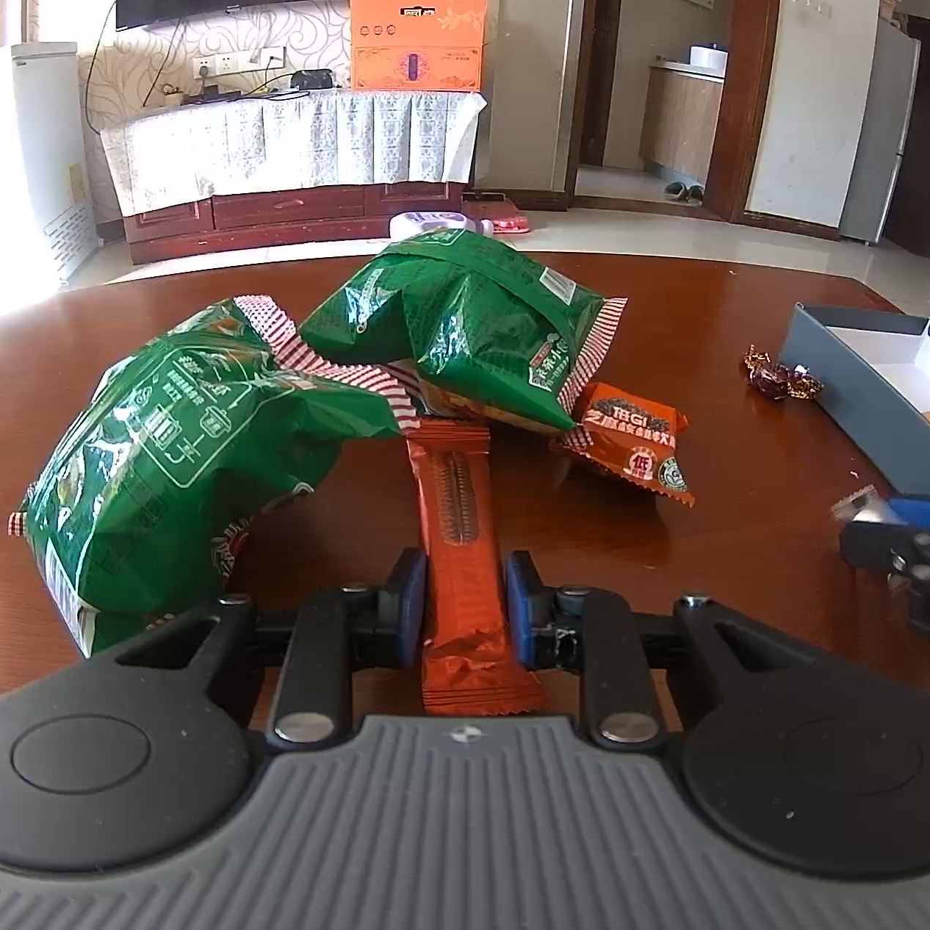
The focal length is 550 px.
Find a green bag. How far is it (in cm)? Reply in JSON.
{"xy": [504, 338], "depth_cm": 19.6}
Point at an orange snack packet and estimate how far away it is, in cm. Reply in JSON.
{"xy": [471, 673], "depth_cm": 12.0}
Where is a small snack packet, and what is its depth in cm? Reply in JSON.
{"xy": [626, 434], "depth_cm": 19.4}
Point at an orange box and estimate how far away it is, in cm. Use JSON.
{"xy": [418, 32], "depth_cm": 128.2}
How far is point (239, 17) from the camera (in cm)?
139.8
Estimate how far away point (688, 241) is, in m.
1.985
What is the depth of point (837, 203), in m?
2.381
